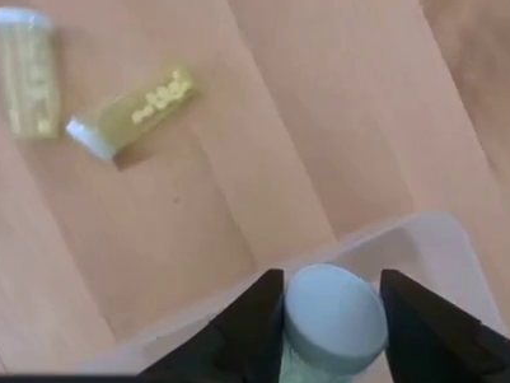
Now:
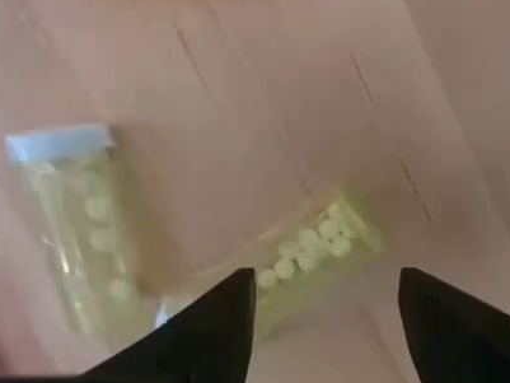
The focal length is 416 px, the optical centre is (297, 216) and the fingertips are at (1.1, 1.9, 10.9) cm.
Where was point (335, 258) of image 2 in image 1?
[175, 101]
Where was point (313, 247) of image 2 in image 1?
[165, 97]
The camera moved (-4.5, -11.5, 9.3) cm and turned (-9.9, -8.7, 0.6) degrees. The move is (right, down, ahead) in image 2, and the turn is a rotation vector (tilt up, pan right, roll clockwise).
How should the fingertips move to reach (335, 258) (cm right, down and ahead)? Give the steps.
Same point in image 1: (175, 101)
Lens distortion: small
Without the rotation = (175, 101) rotated by (9.9, 8.7, -0.6) degrees = (234, 25)
Disparity in y = 25 - 258 = -233 px
Pixels from centre = 25 - 216 = -191 px
Depth = (focal length * move down - pixels from centre * move ahead) / disparity = (416 * (-11.5) - (-191) * 9.3) / (-233) = (-4784 - (-1776.3)) / (-233) = -3007.7 / (-233) = 12.9 cm
Right of the camera = (x - centre x) * depth / focal length = (335 - 297) * 12.9 / 416 = 1.2 cm
Down from the camera = (y - centre y) * depth / focal length = (258 - 216) * 12.9 / 416 = 1.3 cm
Offset = (right, down, depth) - fingertips = (1.2, 1.3, 12.9) - (1.1, 1.9, 10.9) = (0.1, -0.6, 2.0) cm
If I closed now, would that point be between the fingertips? no
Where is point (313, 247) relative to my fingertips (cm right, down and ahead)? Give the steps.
Same point in image 1: (165, 97)
Lens distortion: small
Without the rotation = (165, 97) rotated by (9.9, 8.7, -0.6) degrees = (224, 22)
Disparity in y = 22 - 247 = -225 px
Pixels from centre = 22 - 216 = -194 px
Depth = (focal length * move down - pixels from centre * move ahead) / disparity = (416 * (-11.5) - (-194) * 9.3) / (-225) = (-4784 - (-1804.2)) / (-225) = -2979.8 / (-225) = 13.2 cm
Right of the camera = (x - centre x) * depth / focal length = (313 - 297) * 13.2 / 416 = 0.5 cm
Down from the camera = (y - centre y) * depth / focal length = (247 - 216) * 13.2 / 416 = 1.0 cm
Offset = (right, down, depth) - fingertips = (0.5, 1.0, 13.2) - (1.1, 1.9, 10.9) = (-0.6, -0.9, 2.3) cm
If I closed now, would that point be between the fingertips? no
